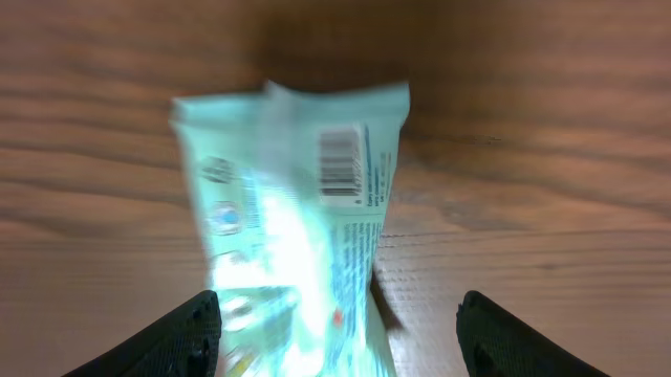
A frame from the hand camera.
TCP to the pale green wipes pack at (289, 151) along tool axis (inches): 1.7
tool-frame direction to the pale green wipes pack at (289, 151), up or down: up
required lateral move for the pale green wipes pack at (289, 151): left
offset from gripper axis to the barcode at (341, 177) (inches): 0.1 right; 0.9 up
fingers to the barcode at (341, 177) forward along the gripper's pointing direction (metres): 0.040
